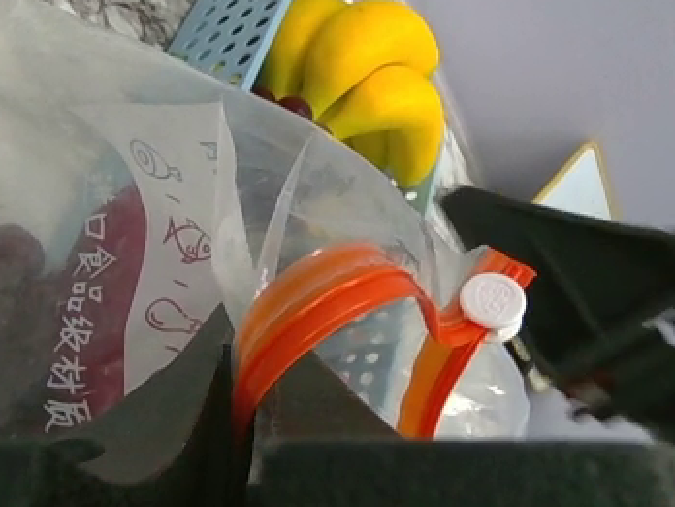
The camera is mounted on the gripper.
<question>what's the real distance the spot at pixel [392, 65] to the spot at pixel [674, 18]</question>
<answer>That's roughly 45.2 cm.</answer>
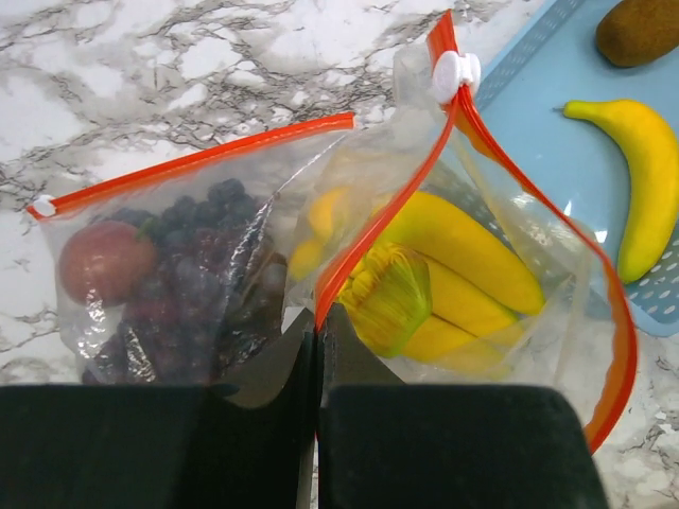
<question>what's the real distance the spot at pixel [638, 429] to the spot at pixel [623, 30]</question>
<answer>That's roughly 32.9 cm.</answer>
